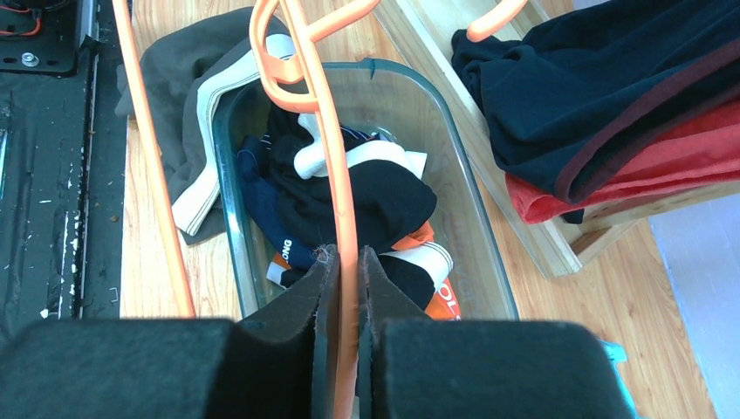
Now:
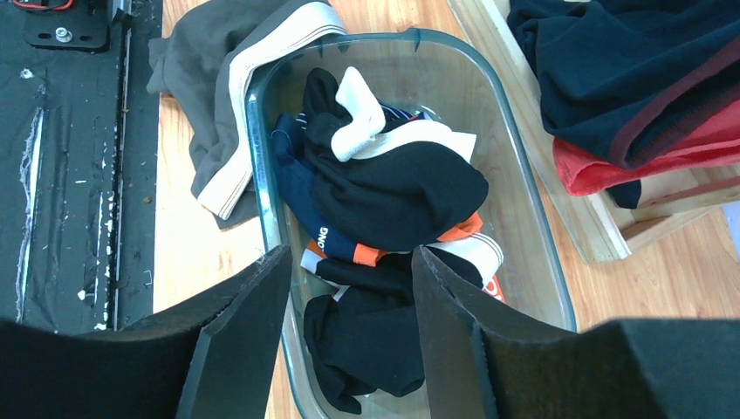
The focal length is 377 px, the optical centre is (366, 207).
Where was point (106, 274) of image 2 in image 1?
[71, 292]
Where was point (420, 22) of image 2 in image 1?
[376, 51]
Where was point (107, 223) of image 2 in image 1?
[73, 241]
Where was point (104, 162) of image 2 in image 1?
[70, 182]
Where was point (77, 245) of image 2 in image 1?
[40, 264]
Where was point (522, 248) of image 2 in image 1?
[472, 256]
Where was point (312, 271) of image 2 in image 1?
[277, 282]
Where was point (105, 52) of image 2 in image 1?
[72, 77]
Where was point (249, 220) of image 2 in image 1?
[216, 236]
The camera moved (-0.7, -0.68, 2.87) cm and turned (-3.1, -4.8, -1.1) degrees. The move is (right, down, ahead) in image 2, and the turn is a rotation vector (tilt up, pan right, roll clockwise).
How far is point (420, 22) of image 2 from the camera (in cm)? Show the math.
Same point in image 1: (376, 51)
Lens distortion: small
With the camera's turn undone = (376, 51) rotated by (3.1, 4.8, 1.1) degrees = (412, 26)
Shift in x = 412 − 420 = -8 px, too small to triangulate
Estimated depth ≈ 47.7 cm
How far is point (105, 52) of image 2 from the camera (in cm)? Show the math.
Same point in image 1: (72, 77)
Lens distortion: small
With the camera's turn undone = (72, 77) rotated by (3.1, 4.8, 1.1) degrees = (117, 57)
Shift in x = 117 − 105 = 12 px
Pixels from centre = 117 − 366 = -249 px
Depth = (focal length × move right − pixels from centre × move ahead) / shift = (377 × (-0.7) − (-249) × 2.87) / 12 = (-263.9 − (-714.63)) / 12 = 450.73 / 12 = 37.6 cm
